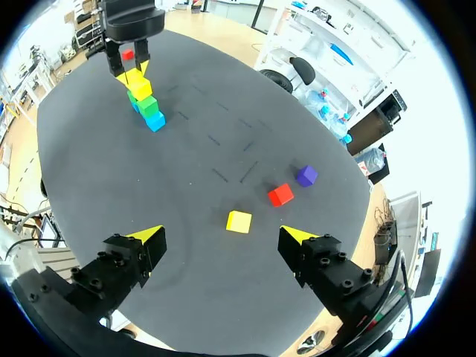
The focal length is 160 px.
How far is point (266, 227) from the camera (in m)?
0.267
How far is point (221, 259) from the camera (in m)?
0.234
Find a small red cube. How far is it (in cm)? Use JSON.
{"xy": [129, 55], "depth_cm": 33.6}
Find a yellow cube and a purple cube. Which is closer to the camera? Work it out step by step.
Yellow cube: pixel (239, 222), depth ≈ 22.9 cm
Purple cube: pixel (306, 178), depth ≈ 28.2 cm
Compare the depths: 22.9 < 28.2
Answer: yellow cube
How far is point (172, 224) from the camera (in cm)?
23.7
